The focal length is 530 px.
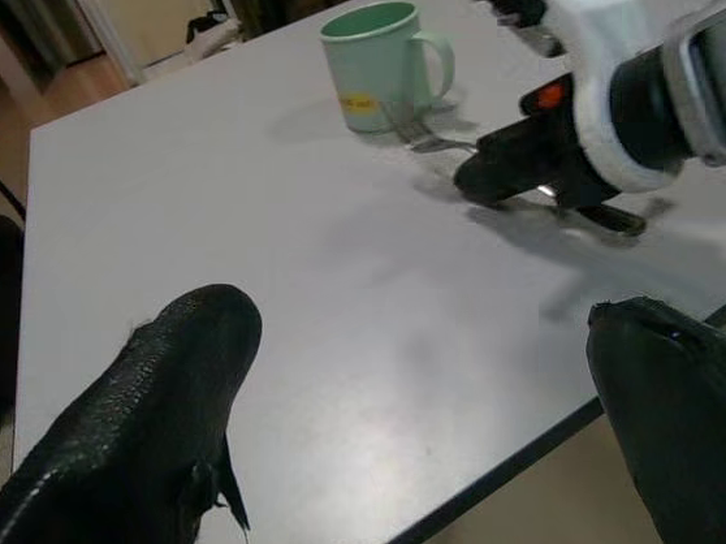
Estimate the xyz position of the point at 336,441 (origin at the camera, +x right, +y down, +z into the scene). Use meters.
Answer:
(-0.012, 0.075, 0.237)

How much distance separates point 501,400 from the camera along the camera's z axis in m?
0.233

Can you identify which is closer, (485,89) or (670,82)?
(670,82)

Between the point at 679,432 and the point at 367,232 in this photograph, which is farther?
the point at 367,232

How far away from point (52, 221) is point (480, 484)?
41.8 centimetres

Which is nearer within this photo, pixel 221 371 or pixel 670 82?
pixel 221 371

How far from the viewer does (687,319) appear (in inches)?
3.07

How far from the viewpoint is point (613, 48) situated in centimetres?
20.2

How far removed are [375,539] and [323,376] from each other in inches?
3.27

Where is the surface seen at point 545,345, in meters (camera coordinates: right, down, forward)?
(0.085, 0.034, 0.246)

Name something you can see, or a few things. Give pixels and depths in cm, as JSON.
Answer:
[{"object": "mug", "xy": [379, 63], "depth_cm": 37.1}]

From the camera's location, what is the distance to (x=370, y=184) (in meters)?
0.379

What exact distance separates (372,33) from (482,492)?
0.960 ft

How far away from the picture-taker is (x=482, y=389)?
23.9 centimetres

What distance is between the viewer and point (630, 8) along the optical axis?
0.202m

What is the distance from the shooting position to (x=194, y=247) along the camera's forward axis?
1.231 feet

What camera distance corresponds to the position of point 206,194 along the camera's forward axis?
1.400 ft
